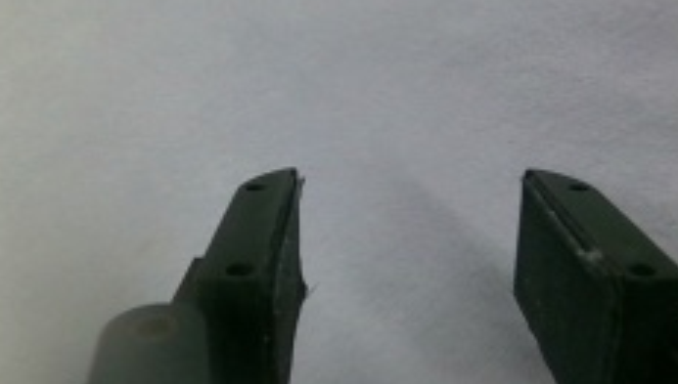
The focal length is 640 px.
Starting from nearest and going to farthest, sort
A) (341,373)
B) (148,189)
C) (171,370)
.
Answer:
(171,370)
(341,373)
(148,189)

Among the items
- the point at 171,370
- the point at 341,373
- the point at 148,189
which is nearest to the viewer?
the point at 171,370

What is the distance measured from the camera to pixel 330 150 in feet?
0.539

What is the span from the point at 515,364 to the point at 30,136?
151 millimetres

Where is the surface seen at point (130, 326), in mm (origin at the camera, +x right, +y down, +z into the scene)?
(-22, 15, 70)

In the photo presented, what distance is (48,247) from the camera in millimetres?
171

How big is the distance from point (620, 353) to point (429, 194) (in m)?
0.083

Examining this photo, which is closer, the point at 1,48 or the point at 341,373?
the point at 341,373

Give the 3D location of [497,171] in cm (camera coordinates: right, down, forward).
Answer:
(3.8, -0.5, 15.1)

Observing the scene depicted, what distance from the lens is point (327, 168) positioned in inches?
6.36

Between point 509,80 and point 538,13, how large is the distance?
24mm

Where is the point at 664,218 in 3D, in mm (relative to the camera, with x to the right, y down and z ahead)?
(71, 6, 137)

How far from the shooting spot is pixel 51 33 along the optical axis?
0.692 ft

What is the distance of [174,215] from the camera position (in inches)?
6.54

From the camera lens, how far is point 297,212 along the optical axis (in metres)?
0.098

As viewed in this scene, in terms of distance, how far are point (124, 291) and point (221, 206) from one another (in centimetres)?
3.1

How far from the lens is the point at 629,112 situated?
5.94 inches

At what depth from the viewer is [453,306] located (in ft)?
0.447

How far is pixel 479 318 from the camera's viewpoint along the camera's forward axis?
13.4cm

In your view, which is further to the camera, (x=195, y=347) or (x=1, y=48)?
(x=1, y=48)

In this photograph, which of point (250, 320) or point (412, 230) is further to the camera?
point (412, 230)

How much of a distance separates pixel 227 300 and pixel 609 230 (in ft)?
0.157

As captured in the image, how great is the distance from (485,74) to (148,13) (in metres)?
0.110
